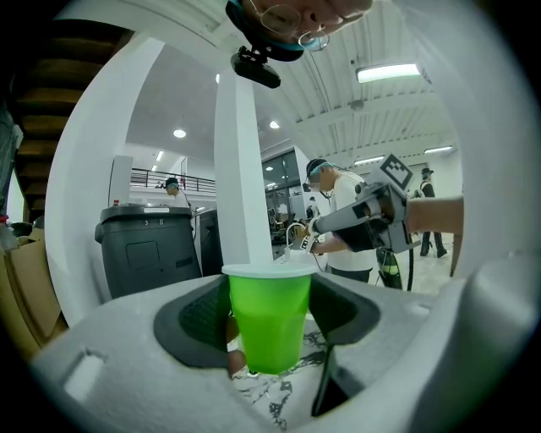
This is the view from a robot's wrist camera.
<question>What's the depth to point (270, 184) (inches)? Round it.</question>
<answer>Approx. 261 inches.</answer>
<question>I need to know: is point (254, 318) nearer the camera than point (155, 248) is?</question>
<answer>Yes.</answer>
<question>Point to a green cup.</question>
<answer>(270, 315)</answer>
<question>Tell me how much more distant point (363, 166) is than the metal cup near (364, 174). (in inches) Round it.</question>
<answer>I'd need a view that shows the metal cup, and this one doesn't.</answer>
